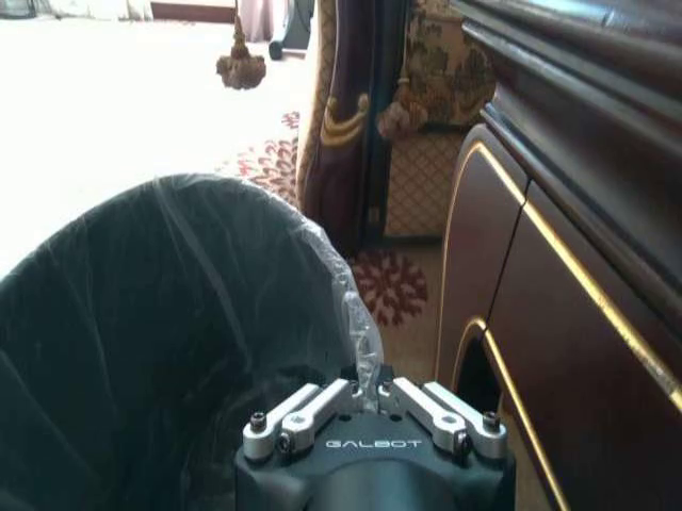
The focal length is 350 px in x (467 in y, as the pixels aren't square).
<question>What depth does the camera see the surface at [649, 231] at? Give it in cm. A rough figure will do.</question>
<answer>15 centimeters</answer>
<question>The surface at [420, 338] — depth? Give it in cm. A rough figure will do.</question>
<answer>72 centimeters</answer>
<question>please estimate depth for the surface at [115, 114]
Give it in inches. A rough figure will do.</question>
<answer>55 inches</answer>
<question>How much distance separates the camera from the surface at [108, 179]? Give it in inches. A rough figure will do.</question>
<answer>42 inches</answer>
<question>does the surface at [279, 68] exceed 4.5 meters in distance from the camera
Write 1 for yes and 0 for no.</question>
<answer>0</answer>
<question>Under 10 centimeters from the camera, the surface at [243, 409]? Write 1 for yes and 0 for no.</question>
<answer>0</answer>
